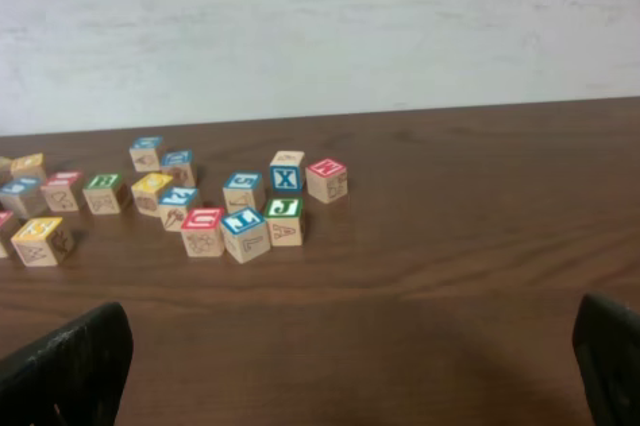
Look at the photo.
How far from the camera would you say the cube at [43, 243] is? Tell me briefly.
The depth at the cube at [43, 243] is 359 millimetres.
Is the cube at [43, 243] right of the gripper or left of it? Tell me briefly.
The cube at [43, 243] lies to the gripper's left.
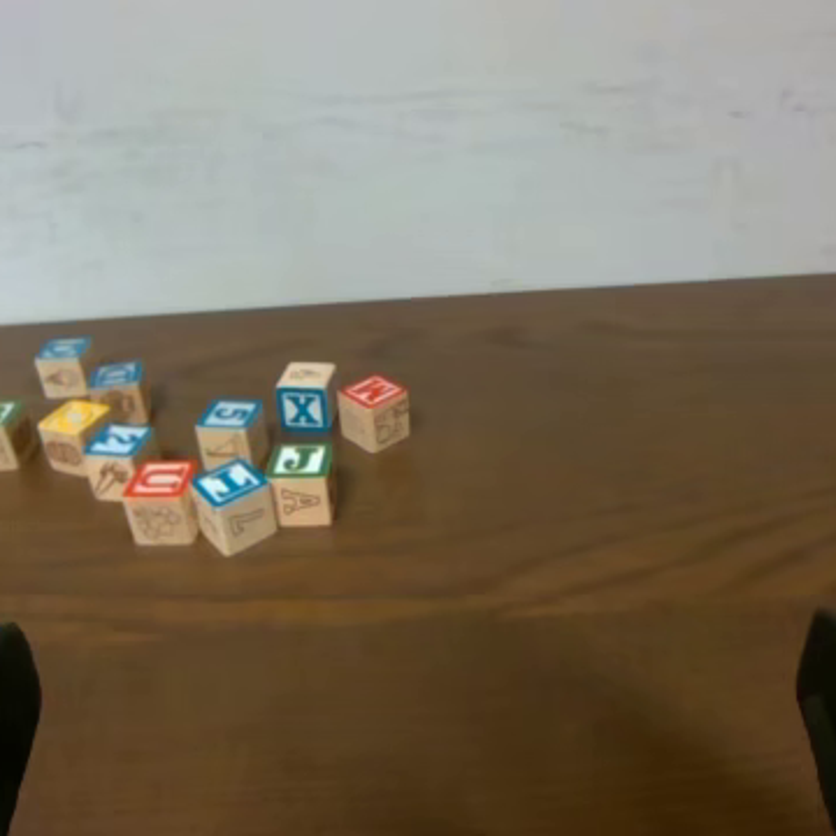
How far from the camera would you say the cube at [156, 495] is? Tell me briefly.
The depth at the cube at [156, 495] is 359 millimetres.
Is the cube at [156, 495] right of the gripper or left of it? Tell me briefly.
The cube at [156, 495] lies to the gripper's left.
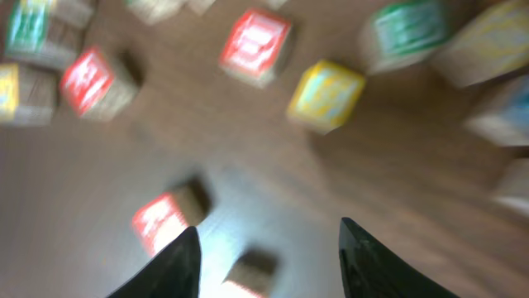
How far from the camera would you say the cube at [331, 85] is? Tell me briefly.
The depth at the cube at [331, 85] is 154 millimetres.
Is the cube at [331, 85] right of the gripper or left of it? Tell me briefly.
The cube at [331, 85] lies to the gripper's right.
